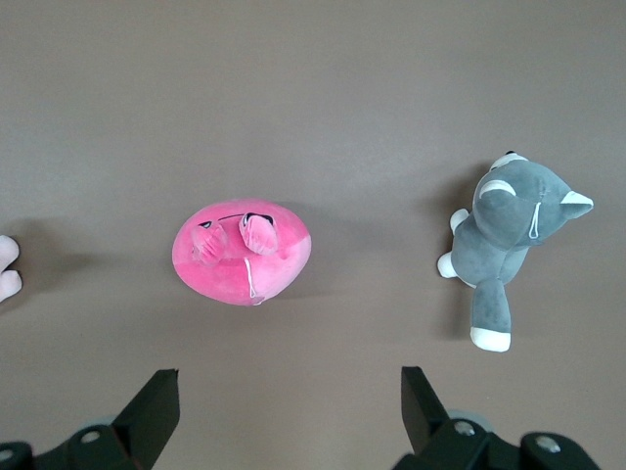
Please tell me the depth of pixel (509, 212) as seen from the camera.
Approximately 47.0 cm.
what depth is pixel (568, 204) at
45.7 cm from the camera.
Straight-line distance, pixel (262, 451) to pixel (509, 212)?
Roughly 54.1 cm in a straight line.
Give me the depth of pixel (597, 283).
Roughly 62.2 cm.
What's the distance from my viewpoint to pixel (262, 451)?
The camera is 63.6 cm from pixel (262, 451).
